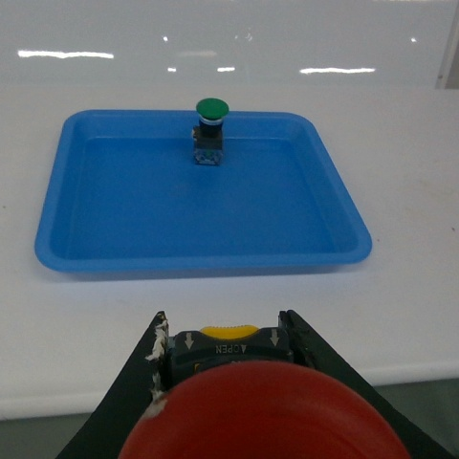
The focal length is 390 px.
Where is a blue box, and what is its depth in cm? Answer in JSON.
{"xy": [116, 256], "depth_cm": 38.3}
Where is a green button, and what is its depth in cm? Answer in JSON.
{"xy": [210, 129], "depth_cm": 45.3}
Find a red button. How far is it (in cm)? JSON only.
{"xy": [261, 415], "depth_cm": 6.3}
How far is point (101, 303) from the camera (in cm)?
35.1
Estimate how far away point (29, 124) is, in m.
0.529
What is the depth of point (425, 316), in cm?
36.8
